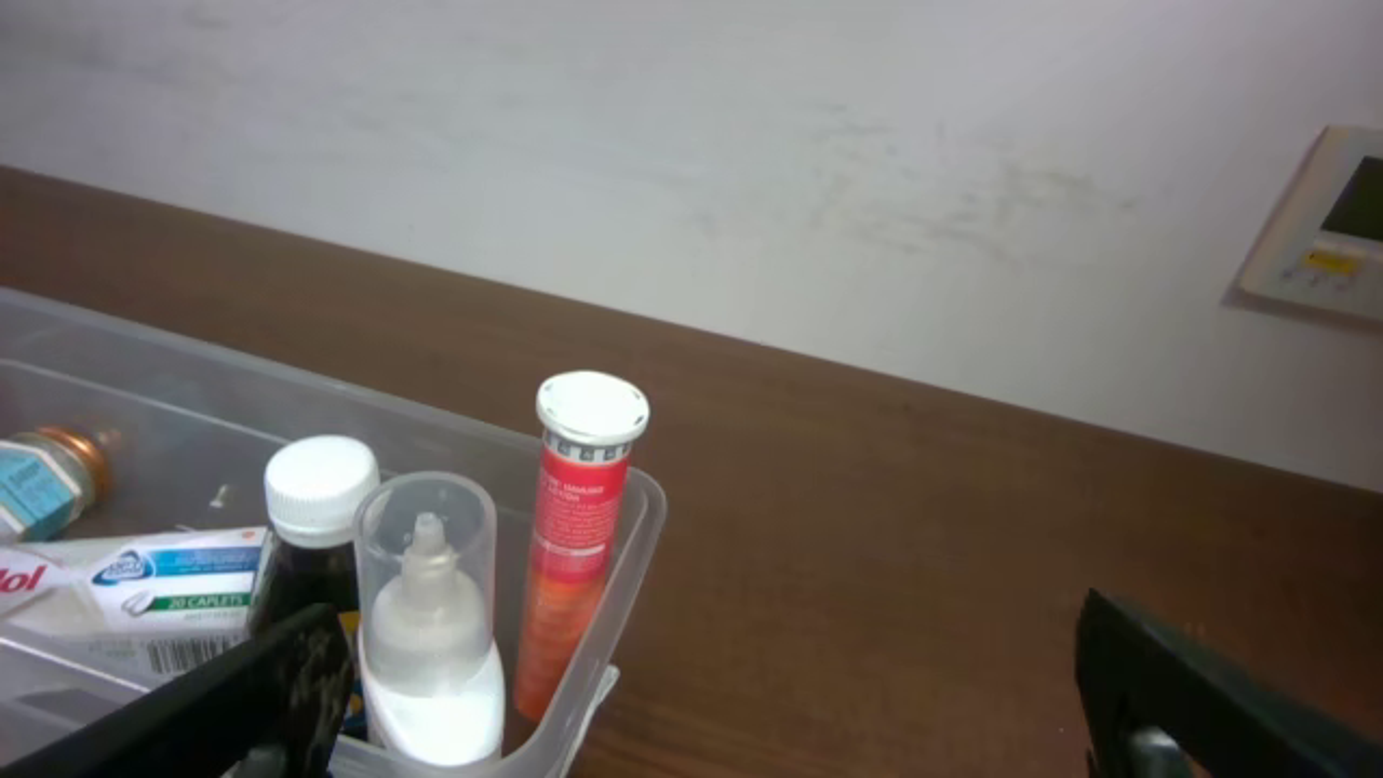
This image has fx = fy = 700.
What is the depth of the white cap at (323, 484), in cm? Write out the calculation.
Actual size ~ 3.4 cm
Edges: (323, 437), (323, 547)
Apparent size = 547 - 437 = 110 px
Distance from the camera = focal length * actual size / apparent size = 700 * 3.4 / 110 = 21.6 cm
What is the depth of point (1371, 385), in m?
0.592
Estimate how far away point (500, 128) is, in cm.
60.1
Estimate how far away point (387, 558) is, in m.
0.153
